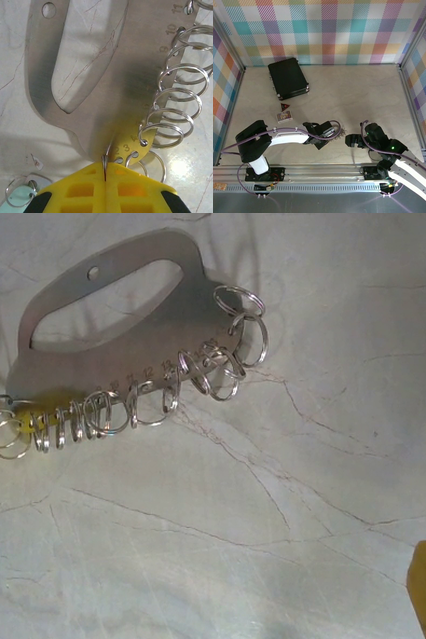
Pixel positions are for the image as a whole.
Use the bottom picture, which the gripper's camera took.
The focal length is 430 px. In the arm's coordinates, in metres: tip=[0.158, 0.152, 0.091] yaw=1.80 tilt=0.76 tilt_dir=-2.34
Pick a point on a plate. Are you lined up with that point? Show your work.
Plate: pixel (138, 345)
Spot straight below the gripper: (291, 527)
Offset right in the picture ≈ -0.071 m
Offset up in the picture ≈ 0.084 m
Picture right, in the arm's axes = (cos(yaw), sin(yaw)) = (cos(1.80), sin(1.80)) = (-0.227, 0.974)
Picture up, in the arm's axes = (-sin(yaw), cos(yaw)) = (-0.974, -0.227)
Move = offset right × picture right + offset up × picture up = -0.071 × (-0.227, 0.974) + 0.084 × (-0.974, -0.227) = (-0.066, -0.088) m
Goal = tip + move = (0.158, 0.152) + (-0.066, -0.088) = (0.092, 0.064) m
Distance to move = √((-0.066)² + (-0.088)²) = 0.110 m
Lined up (within 0.02 m)? 0.110 ≥ 0.02, so no
